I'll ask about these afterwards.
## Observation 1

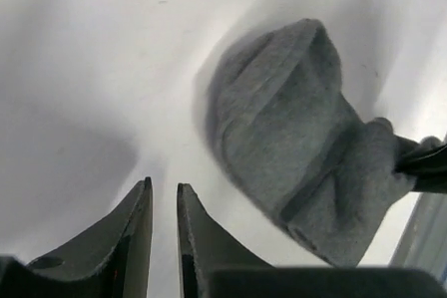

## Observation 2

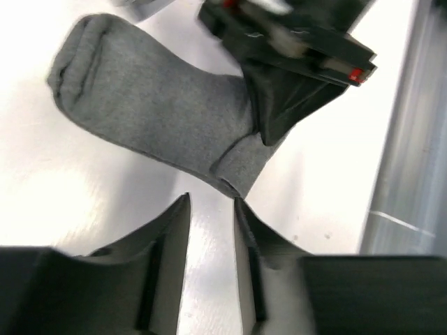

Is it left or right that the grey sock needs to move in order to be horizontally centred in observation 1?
left
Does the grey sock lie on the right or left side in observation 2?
left
